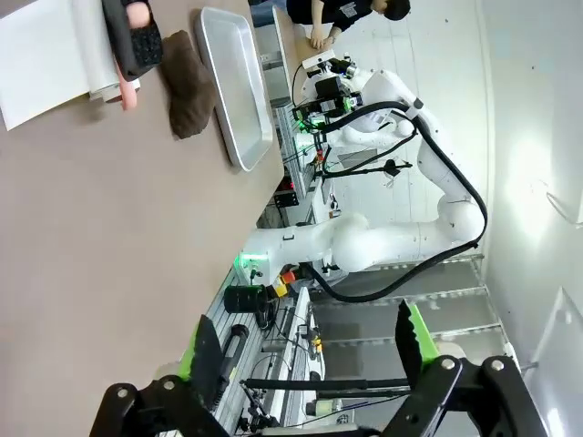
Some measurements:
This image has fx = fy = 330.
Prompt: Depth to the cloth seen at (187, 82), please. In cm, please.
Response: 43.0 cm

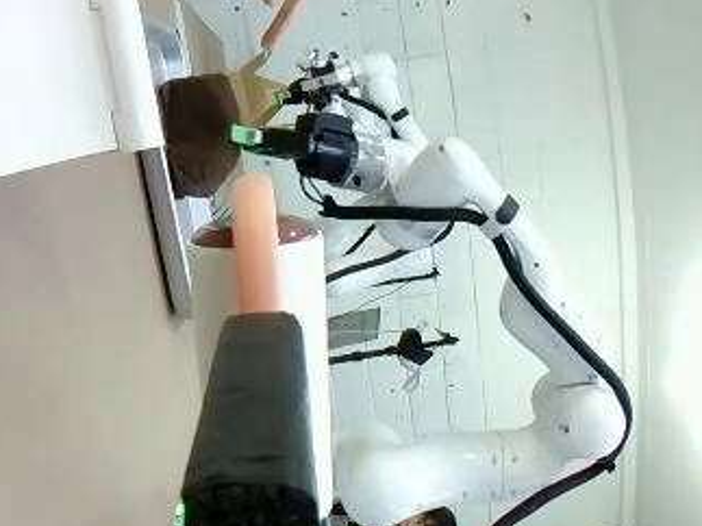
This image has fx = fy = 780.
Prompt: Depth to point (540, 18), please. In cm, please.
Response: 391.8 cm

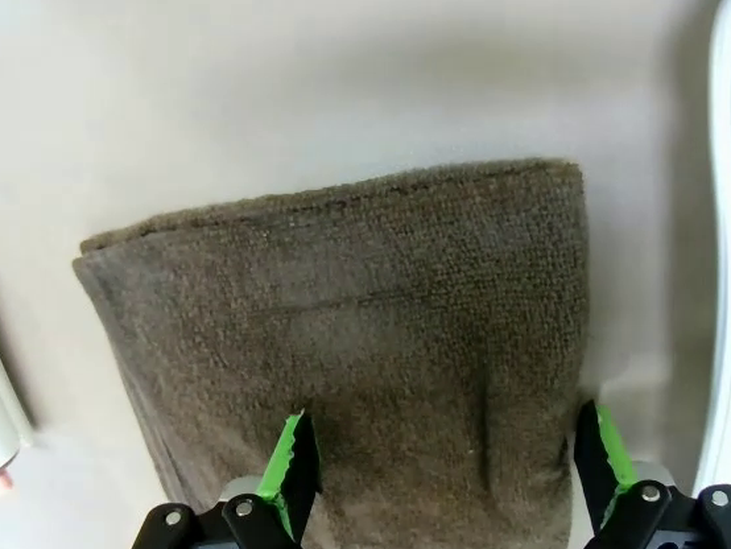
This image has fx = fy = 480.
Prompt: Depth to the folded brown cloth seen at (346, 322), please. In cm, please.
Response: 13.7 cm

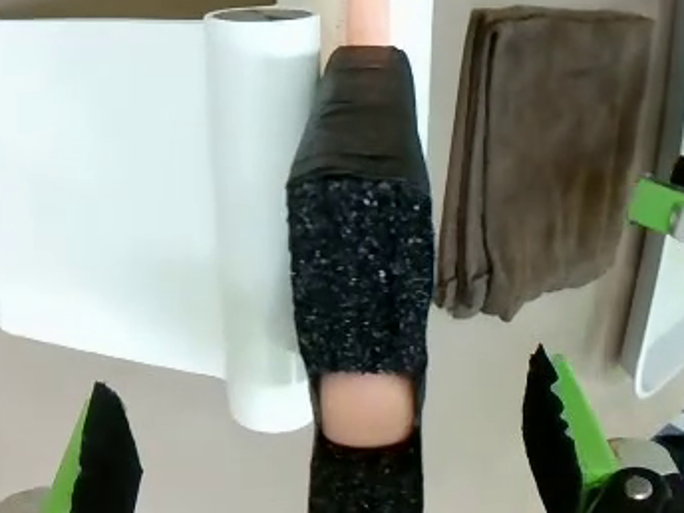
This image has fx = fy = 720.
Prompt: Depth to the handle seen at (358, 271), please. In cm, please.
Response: 10.0 cm

